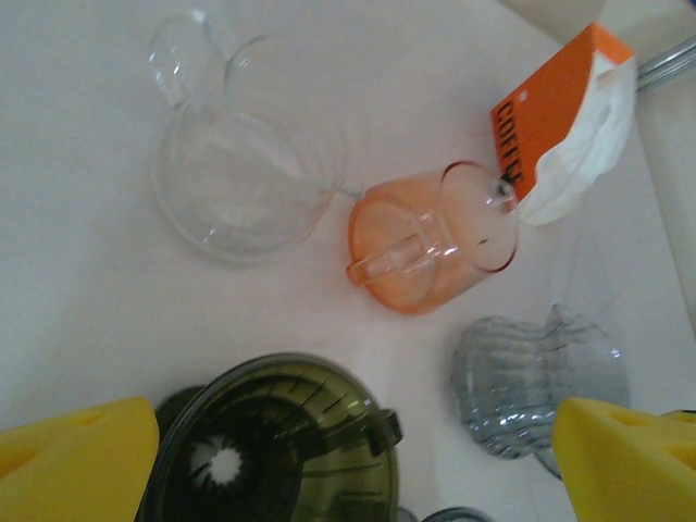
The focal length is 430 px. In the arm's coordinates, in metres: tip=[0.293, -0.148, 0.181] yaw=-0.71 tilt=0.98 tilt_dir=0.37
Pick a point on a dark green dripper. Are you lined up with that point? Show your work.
Dark green dripper: at (277, 446)
Spot straight below the gripper: (210, 423)
Gap right in the image ≈ 0.047 m
Gap up in the image ≈ -0.011 m
Image right, in the arm's axes = (cos(yaw), sin(yaw)) = (cos(-0.71), sin(-0.71)) = (0.758, -0.652)
Image up, in the arm's axes = (-sin(yaw), cos(yaw)) = (0.652, 0.758)
Move = gap right × image right + gap up × image up = 0.047 × (0.758, -0.652) + (-0.011) × (0.652, 0.758) = (0.028, -0.039) m
Target = tip + move = (0.293, -0.148) + (0.028, -0.039) = (0.321, -0.187) m
Length of the move = √(0.028² + (-0.039)²) = 0.048 m
Lined up (within 0.02 m)? 0.048 ≥ 0.02, so no
